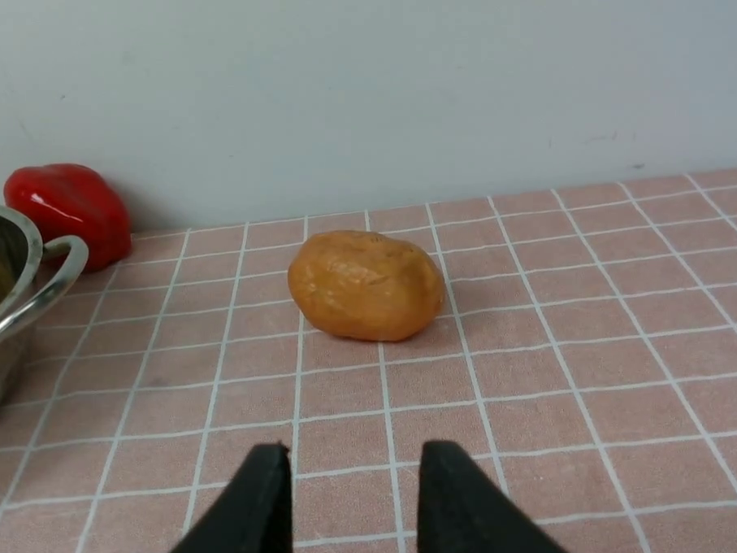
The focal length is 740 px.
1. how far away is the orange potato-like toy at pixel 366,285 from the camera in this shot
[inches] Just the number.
16.1
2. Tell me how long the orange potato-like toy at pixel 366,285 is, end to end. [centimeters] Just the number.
9.4
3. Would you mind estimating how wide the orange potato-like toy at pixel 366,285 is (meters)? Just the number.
0.063
